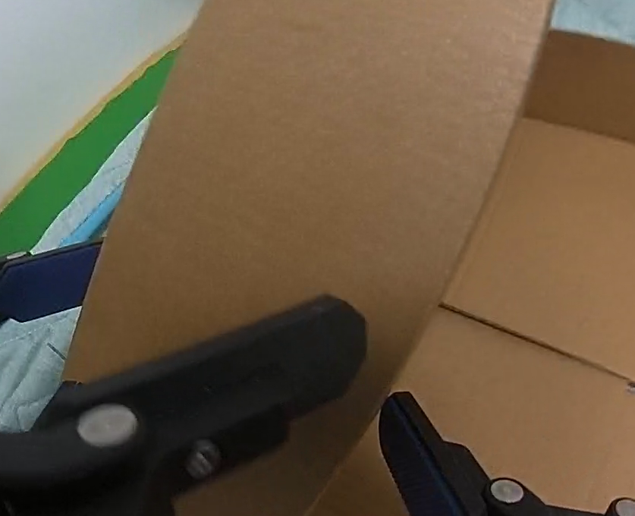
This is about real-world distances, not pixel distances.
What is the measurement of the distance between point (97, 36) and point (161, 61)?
11.0 centimetres

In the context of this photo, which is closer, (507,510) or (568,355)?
(507,510)

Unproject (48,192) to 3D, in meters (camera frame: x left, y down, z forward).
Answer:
(0.333, -0.085, 0.510)

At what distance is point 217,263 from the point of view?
110 millimetres

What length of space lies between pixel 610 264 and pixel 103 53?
27.10 inches

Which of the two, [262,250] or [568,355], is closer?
[262,250]

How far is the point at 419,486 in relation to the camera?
91mm

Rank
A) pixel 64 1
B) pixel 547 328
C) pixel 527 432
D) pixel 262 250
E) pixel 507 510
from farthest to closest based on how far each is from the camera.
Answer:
1. pixel 64 1
2. pixel 547 328
3. pixel 527 432
4. pixel 262 250
5. pixel 507 510

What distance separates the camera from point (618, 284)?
0.722 feet

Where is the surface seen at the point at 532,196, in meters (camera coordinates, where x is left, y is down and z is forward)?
(-0.137, -0.038, 0.271)

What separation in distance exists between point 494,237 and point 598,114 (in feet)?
0.42

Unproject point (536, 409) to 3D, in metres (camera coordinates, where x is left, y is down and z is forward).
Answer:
(-0.108, 0.071, 0.199)

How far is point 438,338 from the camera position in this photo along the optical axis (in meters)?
0.24

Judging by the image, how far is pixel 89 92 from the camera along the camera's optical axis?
24.04 inches

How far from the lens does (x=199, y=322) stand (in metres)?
0.11

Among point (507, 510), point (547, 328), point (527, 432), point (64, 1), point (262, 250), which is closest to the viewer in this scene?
point (507, 510)

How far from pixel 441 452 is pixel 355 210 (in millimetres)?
55

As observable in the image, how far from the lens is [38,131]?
56.2cm

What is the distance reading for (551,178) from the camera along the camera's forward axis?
275 mm

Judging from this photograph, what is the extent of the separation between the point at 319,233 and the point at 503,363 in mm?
160

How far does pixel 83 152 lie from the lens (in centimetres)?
54.3

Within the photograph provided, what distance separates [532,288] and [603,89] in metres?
0.15

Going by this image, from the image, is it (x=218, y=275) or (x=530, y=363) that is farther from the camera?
(x=530, y=363)
